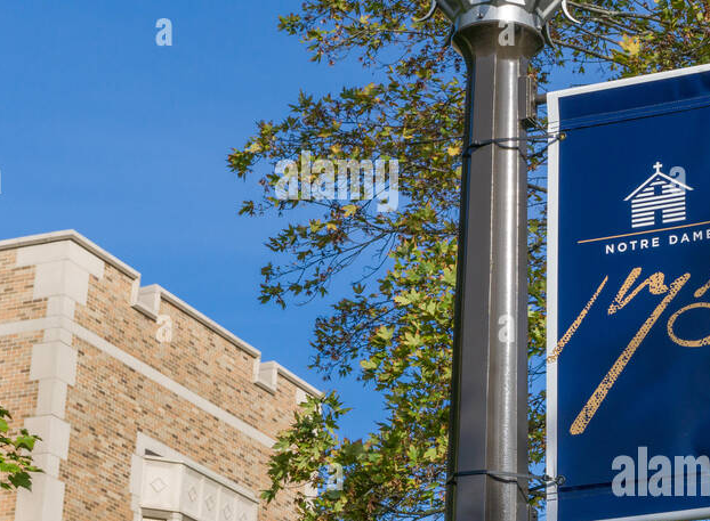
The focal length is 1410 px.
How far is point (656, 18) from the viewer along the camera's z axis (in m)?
11.6

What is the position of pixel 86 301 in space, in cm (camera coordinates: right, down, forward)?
(-381, 58, 1992)

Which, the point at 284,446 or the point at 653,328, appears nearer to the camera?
the point at 653,328

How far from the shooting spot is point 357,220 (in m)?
12.7

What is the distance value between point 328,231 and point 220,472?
1032 cm

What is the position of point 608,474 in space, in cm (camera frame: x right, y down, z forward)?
(62, 52, 344)

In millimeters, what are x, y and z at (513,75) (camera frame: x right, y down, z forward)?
(414, -484, 3685)

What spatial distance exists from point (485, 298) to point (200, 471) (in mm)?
18095

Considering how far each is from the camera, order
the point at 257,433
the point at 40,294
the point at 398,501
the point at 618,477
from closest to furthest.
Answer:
the point at 618,477, the point at 398,501, the point at 40,294, the point at 257,433

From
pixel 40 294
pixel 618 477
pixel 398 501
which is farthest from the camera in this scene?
pixel 40 294

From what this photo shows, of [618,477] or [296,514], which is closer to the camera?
[618,477]

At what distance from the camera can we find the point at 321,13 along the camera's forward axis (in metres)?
13.5

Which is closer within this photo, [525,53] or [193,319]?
[525,53]

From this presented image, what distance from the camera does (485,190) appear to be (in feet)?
11.5

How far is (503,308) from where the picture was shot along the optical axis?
3365 millimetres

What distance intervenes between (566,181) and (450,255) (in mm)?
7878

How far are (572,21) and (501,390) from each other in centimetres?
153

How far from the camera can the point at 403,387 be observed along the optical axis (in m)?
11.6

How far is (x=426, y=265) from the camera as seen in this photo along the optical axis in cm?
1190

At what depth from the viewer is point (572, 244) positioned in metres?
3.77

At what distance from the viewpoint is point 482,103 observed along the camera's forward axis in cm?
365

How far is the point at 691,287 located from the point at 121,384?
57.1ft

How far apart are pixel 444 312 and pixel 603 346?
7.57 metres
